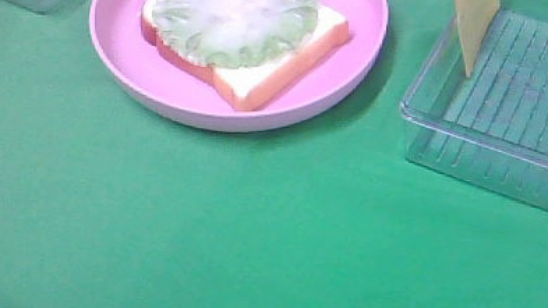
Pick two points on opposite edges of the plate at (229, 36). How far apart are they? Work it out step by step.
Actual size: about 19.7 cm
Opposite edges: (91, 36), (384, 36)
Size in pixels = 384 - 91 = 293 px
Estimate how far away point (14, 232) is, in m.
0.42
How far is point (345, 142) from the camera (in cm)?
45.9
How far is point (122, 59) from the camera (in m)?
0.48
